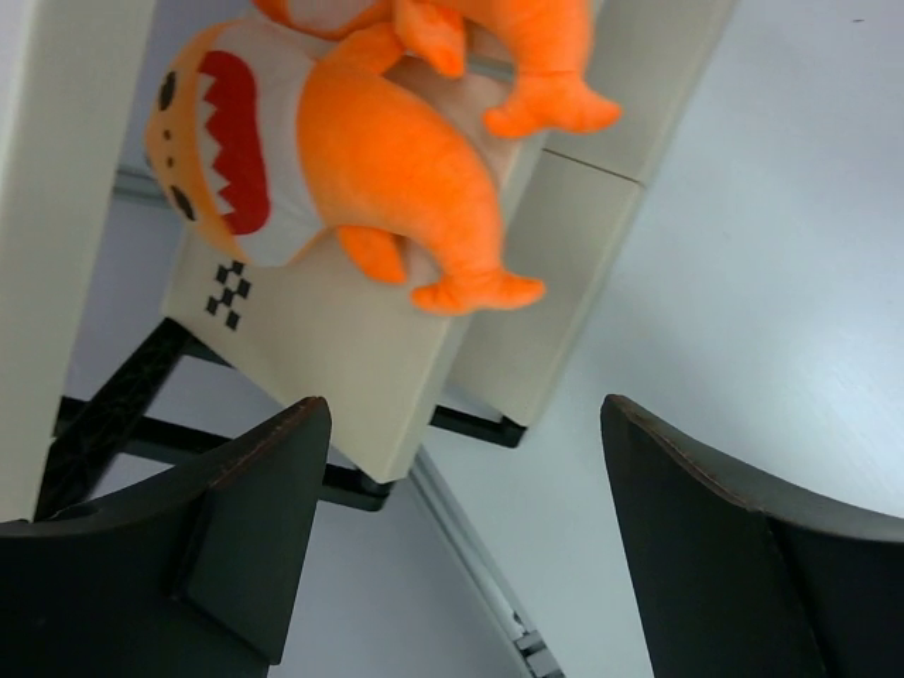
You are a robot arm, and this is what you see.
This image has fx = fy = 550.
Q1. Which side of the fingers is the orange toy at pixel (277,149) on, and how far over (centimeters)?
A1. 8.5 centimeters to the left

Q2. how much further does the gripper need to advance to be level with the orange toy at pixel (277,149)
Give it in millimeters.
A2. around 146 millimeters

